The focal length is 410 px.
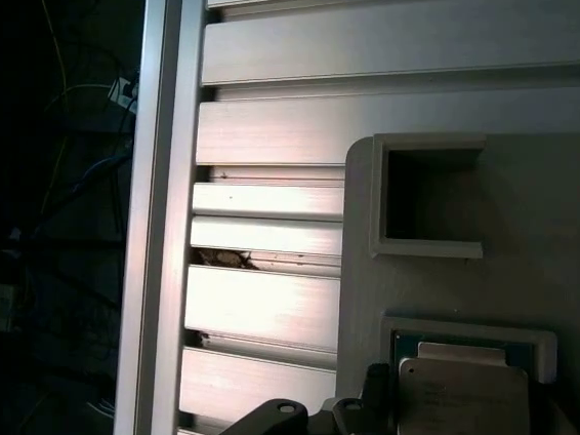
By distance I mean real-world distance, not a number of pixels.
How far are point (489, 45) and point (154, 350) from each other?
0.215 m

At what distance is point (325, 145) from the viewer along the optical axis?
188 millimetres

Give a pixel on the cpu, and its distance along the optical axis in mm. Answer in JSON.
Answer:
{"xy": [461, 408], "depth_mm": 133}

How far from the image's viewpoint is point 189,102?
0.213 meters

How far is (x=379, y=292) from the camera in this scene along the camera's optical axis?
16.4cm

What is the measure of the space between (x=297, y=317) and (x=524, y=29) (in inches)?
6.14

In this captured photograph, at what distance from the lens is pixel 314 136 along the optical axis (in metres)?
0.190

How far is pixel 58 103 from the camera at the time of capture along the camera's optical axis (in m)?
1.228

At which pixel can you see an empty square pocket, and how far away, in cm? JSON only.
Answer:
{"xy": [430, 192], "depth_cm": 15.8}

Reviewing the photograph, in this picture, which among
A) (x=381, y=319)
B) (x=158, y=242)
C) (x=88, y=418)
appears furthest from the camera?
(x=88, y=418)

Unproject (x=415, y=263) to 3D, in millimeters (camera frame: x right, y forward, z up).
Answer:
(49, 161, -18)

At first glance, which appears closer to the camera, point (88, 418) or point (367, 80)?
point (367, 80)

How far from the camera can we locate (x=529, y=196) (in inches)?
5.87

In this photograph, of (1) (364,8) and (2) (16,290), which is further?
(2) (16,290)

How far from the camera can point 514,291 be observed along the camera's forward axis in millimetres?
148

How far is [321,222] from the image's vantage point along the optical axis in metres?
0.192

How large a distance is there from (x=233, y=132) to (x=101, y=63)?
4.008 ft

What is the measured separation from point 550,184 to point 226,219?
140 millimetres

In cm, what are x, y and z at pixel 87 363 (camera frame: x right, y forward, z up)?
(-59.7, 116.9, -43.1)
